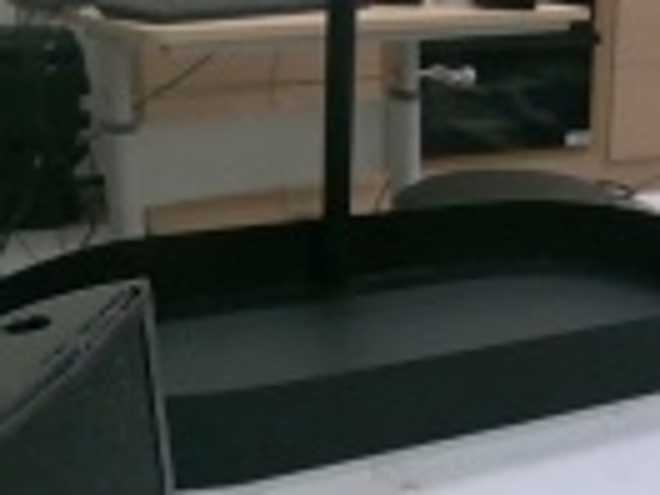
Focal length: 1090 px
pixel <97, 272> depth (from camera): 44.5 cm
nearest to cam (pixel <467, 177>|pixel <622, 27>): Pixel <467, 177>
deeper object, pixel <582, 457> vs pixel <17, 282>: Pixel <17, 282>
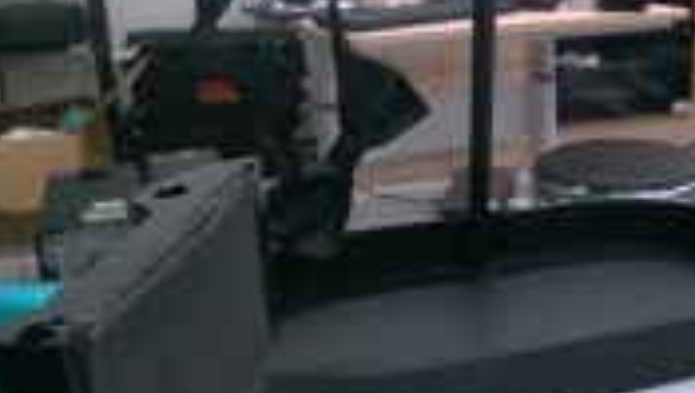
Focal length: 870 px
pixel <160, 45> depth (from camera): 273.4 cm
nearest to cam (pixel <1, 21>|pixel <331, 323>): Pixel <331, 323>
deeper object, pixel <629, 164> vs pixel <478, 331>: Pixel <629, 164>
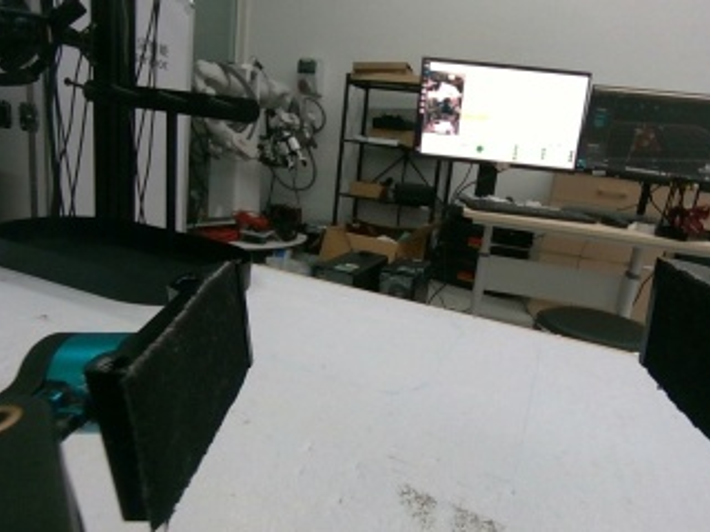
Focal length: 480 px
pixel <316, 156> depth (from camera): 358.5 cm
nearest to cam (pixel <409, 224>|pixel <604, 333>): Pixel <604, 333>
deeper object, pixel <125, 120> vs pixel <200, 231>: Pixel <200, 231>
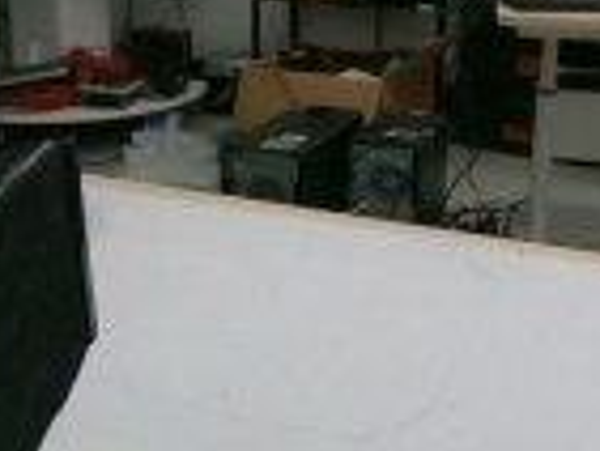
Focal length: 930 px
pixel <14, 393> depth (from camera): 8.3 cm
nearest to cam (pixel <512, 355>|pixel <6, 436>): Pixel <6, 436>
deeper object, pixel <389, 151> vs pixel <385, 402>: Pixel <389, 151>
